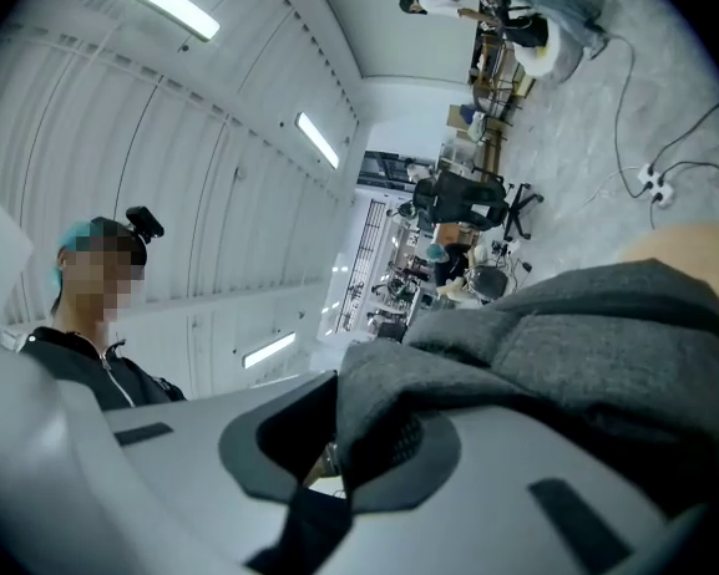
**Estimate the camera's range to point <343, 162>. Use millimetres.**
3315

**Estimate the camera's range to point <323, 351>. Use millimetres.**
4088

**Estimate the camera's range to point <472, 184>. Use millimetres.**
1358

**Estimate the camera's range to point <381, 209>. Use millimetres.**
5100

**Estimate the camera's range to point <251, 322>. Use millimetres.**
2386

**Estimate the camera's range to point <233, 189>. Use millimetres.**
1546

